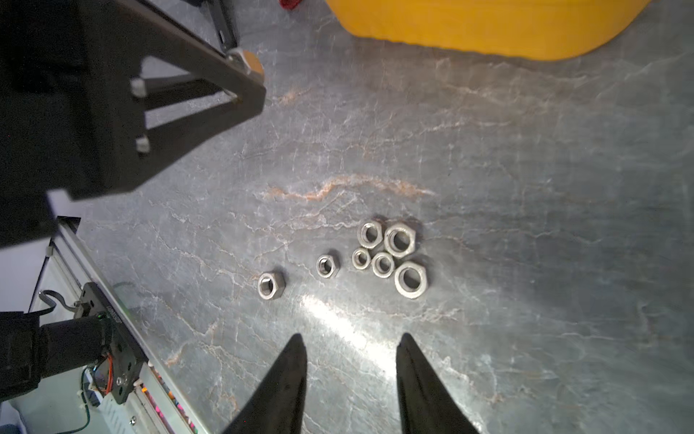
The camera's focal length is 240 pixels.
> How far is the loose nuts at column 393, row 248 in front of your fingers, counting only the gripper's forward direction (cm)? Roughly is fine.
The loose nuts at column 393, row 248: 9 cm.
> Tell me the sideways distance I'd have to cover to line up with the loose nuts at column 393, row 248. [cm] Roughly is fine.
Best guess: 3 cm right.
